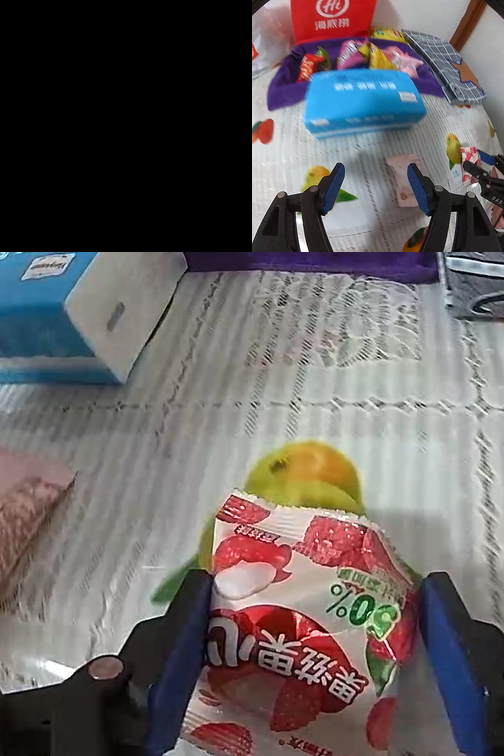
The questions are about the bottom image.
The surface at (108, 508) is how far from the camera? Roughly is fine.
Depth: 7 in.
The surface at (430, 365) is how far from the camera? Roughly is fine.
Depth: 6 in.
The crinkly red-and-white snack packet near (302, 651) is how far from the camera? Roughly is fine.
Depth: 4 in.
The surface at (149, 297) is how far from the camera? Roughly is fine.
Depth: 8 in.
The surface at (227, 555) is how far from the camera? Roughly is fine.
Depth: 4 in.
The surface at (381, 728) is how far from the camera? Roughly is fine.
Depth: 4 in.
